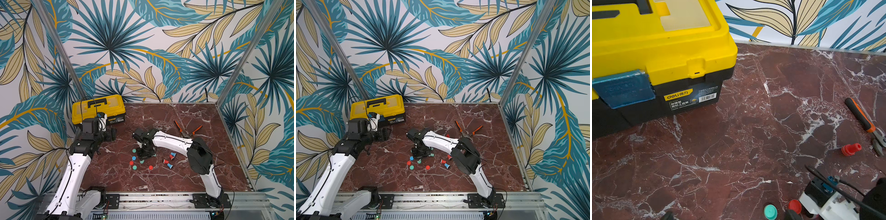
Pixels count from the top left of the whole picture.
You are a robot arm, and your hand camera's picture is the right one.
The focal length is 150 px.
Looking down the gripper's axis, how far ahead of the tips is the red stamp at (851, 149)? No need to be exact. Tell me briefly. Approx. 259 mm.
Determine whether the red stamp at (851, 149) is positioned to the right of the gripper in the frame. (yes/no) Yes.
